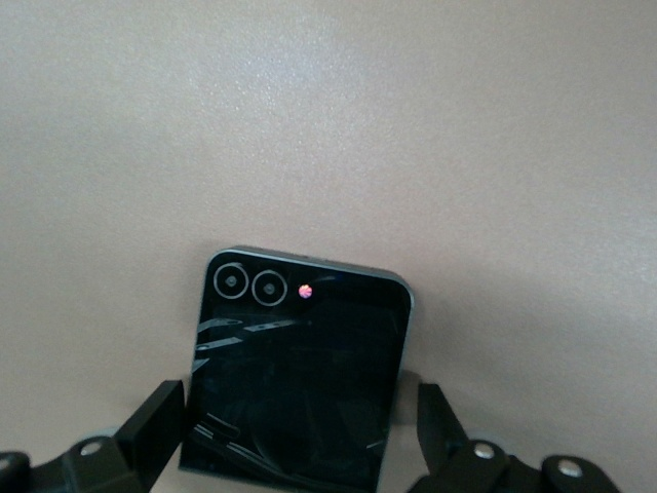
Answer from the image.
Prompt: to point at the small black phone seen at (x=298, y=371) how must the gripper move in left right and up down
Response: Just 0.1 cm left and 2.0 cm up.

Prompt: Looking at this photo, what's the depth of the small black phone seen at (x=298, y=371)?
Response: Approximately 13.8 cm.

